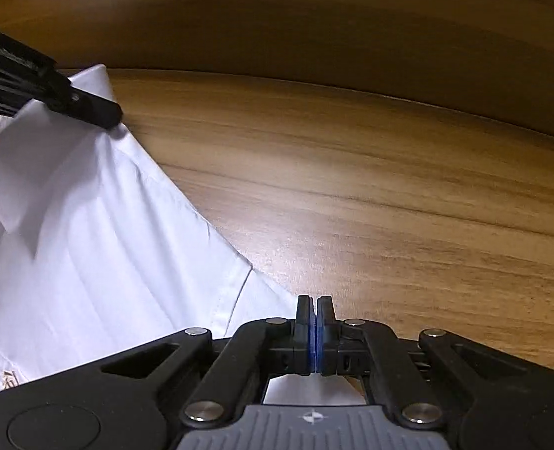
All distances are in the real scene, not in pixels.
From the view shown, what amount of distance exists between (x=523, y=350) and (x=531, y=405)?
0.427 feet

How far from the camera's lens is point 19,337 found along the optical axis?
0.19 meters

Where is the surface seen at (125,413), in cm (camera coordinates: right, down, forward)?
(-2.8, 3.3, 5.5)

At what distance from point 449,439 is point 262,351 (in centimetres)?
5.0

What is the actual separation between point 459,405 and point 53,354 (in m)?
0.22

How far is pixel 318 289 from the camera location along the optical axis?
0.613 ft

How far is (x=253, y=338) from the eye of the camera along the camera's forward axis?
90 millimetres

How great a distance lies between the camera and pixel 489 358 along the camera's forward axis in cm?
7.1

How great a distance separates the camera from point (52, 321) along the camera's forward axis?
196 mm

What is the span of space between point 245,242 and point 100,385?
147mm

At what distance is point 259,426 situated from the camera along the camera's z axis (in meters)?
0.05

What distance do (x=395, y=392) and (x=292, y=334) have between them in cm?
4.5

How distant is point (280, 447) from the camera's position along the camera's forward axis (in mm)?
49

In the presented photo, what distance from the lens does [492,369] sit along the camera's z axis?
68 mm

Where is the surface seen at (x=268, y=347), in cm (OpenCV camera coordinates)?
(-0.3, 3.2, 9.3)

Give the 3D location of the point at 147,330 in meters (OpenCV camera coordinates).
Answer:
(-0.071, 0.056, 0.184)

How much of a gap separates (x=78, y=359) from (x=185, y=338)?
133mm

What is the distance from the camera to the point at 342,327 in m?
0.10
